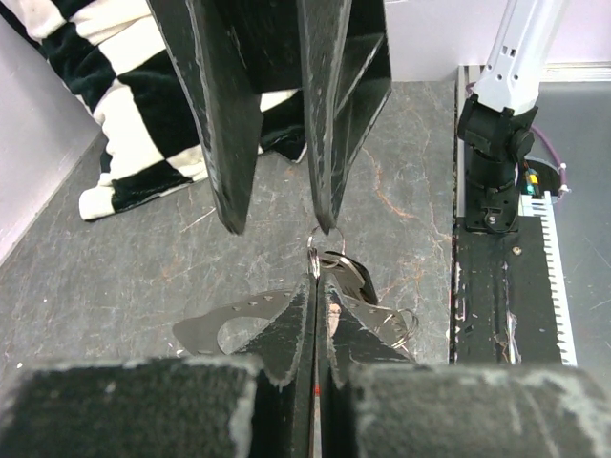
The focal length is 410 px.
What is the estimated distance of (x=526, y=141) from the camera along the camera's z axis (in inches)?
19.43

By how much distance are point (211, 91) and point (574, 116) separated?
0.718 m

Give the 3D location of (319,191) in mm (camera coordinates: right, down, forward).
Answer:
(5, -12, 135)

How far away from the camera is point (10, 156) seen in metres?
0.722

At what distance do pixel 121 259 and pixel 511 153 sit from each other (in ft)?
1.883

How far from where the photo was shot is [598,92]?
68.4cm

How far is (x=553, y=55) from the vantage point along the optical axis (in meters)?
0.727

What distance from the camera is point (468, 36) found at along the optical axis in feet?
2.455

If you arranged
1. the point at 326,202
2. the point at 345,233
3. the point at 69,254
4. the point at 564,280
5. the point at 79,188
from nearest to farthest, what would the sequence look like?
the point at 326,202 < the point at 564,280 < the point at 345,233 < the point at 69,254 < the point at 79,188

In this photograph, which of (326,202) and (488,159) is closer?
(326,202)

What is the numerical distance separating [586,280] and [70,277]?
0.719 meters

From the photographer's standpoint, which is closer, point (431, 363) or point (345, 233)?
point (431, 363)

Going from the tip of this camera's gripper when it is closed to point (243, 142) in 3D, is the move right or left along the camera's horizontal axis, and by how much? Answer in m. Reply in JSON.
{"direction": "left", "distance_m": 0.028}

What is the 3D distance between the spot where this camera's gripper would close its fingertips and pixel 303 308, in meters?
0.039

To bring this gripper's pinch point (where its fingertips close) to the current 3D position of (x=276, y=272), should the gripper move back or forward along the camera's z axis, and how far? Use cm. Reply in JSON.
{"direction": "forward", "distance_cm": 42.9}

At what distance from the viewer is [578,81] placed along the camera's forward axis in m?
0.710

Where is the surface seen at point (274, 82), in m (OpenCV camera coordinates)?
(-0.014, -0.065, 0.183)

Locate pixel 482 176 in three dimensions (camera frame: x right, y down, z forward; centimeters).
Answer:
(24.6, -7.2, 56.2)

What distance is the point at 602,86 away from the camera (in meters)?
0.691

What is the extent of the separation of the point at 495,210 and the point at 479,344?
0.635 feet

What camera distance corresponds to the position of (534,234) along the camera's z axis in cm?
53.7

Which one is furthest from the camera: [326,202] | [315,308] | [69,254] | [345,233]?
[69,254]

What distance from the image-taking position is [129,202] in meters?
0.702

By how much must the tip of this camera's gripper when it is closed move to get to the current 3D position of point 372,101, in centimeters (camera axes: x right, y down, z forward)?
(2.4, -7.2, 2.1)

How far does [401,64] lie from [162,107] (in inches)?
18.31

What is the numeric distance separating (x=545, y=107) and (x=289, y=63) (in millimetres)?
670
